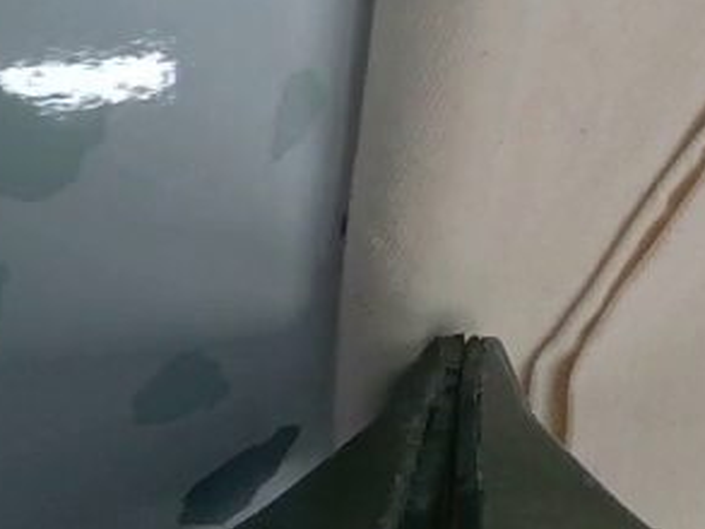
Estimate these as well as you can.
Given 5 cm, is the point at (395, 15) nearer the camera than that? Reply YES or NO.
NO

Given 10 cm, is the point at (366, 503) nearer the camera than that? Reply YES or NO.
YES

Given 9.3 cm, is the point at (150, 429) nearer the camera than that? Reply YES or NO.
NO

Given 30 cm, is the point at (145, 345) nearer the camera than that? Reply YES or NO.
YES

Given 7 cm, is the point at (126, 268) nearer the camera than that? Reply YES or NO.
NO

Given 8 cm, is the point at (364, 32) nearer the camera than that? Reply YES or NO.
NO

